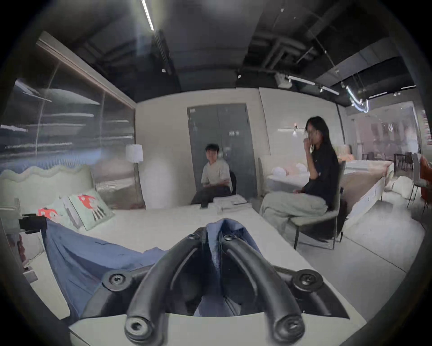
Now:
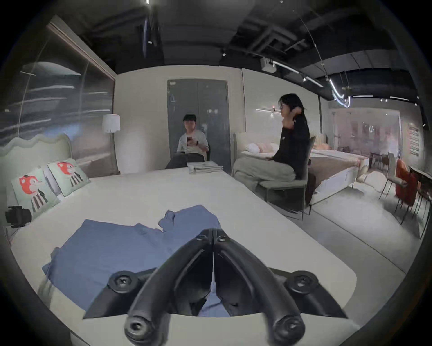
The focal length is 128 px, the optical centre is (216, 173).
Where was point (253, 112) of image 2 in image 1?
[275, 132]
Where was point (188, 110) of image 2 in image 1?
[210, 138]
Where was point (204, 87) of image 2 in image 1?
[224, 112]
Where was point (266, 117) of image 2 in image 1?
[289, 136]
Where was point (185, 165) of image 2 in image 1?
[212, 201]
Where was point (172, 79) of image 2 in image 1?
[191, 106]
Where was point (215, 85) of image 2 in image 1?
[234, 108]
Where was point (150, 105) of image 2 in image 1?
[172, 134]
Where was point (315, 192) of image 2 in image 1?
[347, 219]
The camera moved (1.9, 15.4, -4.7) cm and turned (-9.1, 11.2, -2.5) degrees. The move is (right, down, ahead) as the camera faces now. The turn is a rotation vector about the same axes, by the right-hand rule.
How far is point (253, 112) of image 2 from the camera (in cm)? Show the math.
Match in image 1: (275, 132)
Lens distortion: too large to triangulate
Depth ≈ 301.5 cm
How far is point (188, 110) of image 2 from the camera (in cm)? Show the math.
Match in image 1: (210, 138)
Lens distortion: too large to triangulate
Depth ≈ 265.6 cm
